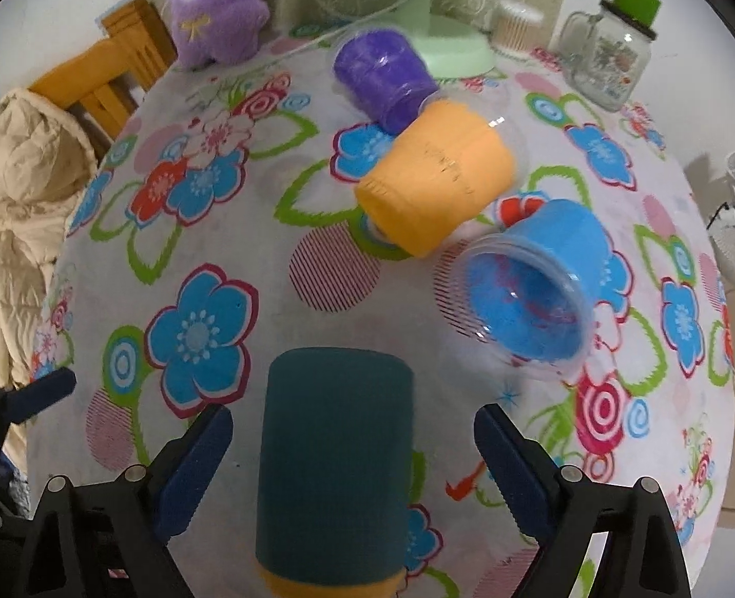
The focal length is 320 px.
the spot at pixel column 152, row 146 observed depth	24.3 cm
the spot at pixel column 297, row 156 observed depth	22.0 cm
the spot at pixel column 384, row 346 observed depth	17.0 cm
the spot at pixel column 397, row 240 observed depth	18.0 cm
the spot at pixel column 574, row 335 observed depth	13.3 cm
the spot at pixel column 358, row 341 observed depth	17.2 cm
